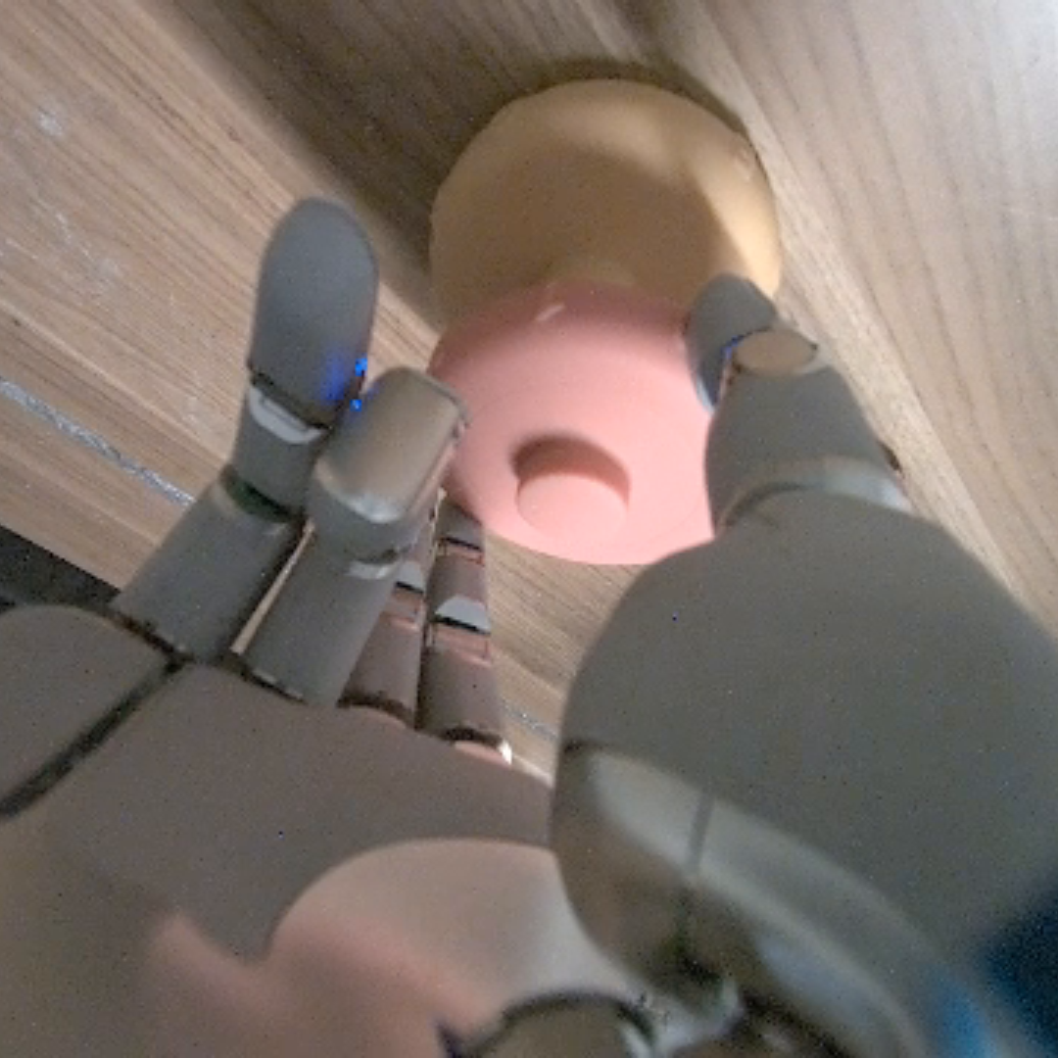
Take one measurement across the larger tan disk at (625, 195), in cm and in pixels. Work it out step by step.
Real size ≈ 7.8 cm
Endpoints: (433, 205), (770, 188)
Size in the image = sqrt((770 - 433)^2 + (205 - 188)^2) = 337 px
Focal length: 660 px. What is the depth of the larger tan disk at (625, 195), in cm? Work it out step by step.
Distance = focal length * real size / size in the image = 660 * 7.8 / 337 = 15.3 cm
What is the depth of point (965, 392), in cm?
18.5
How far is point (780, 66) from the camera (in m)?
0.137
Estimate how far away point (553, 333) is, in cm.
12.4
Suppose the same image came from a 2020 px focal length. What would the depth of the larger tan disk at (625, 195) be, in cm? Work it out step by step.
Distance = focal length * real size / size in the image = 2020 * 7.8 / 337 = 46.8 cm
